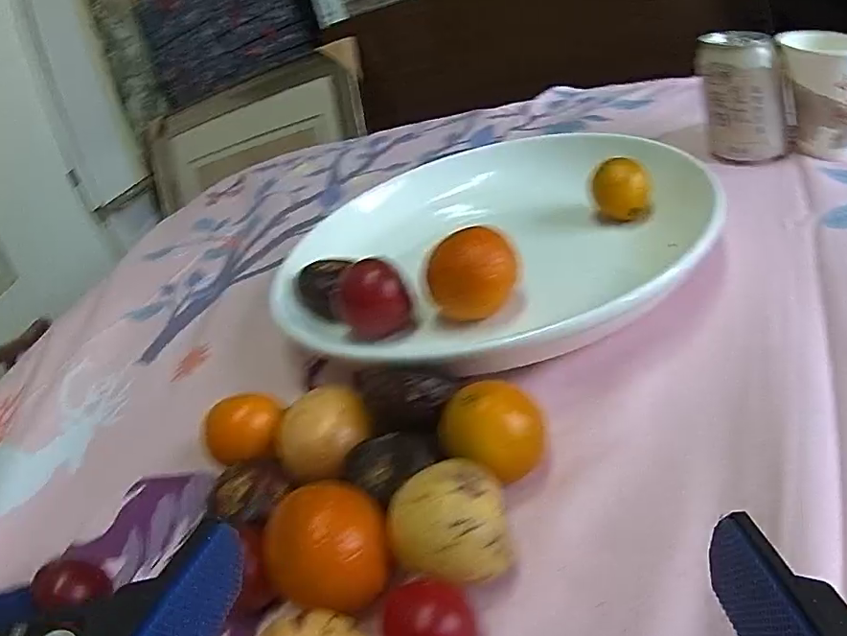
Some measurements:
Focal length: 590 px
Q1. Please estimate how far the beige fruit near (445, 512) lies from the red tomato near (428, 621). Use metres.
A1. about 0.033 m

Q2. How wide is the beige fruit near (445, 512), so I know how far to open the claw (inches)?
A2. about 1.4 in

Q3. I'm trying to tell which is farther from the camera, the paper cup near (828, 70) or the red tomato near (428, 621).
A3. the paper cup

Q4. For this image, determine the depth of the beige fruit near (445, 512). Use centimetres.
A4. about 17.1 cm

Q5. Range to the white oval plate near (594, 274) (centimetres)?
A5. about 30.6 cm

